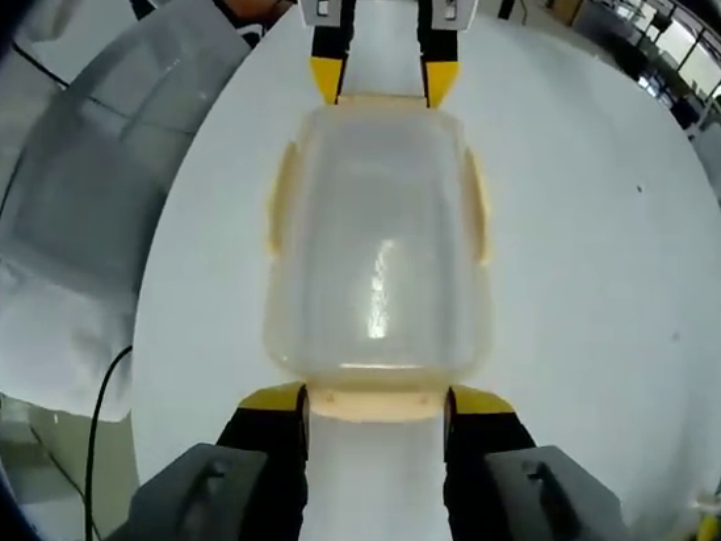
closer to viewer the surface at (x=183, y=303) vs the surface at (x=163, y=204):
the surface at (x=183, y=303)
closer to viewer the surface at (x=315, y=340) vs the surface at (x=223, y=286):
the surface at (x=315, y=340)
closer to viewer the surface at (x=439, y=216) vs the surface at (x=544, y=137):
the surface at (x=439, y=216)
